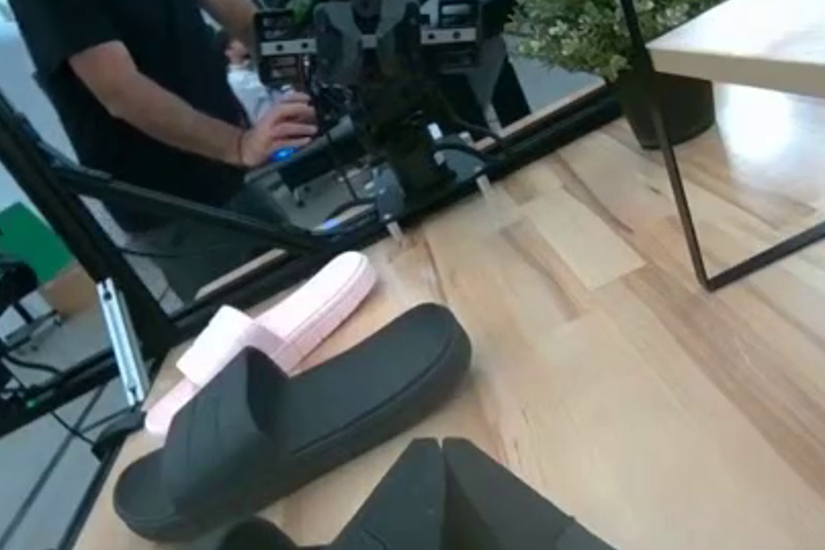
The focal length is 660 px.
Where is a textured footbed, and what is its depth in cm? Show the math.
Location: (269, 430)
Opposite edges: (117, 507), (454, 317)
Apparent span = √((454 - 117)² + (507 - 317)²) = 387 px
Physical span ≈ 26.6 cm
Distance = focal length · physical span / apparent span = 660 · 26.6 / 387 = 45.4 cm
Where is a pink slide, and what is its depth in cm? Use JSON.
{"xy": [287, 332], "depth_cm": 59.2}
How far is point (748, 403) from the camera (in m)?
0.306
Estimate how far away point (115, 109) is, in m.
0.986
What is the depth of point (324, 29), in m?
0.508
